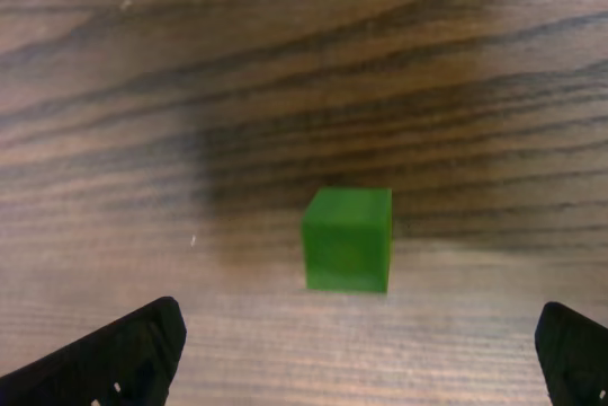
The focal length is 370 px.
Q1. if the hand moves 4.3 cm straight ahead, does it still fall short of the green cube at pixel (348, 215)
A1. no

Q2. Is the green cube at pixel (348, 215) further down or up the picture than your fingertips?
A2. up

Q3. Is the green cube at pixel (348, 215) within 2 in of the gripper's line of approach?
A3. yes

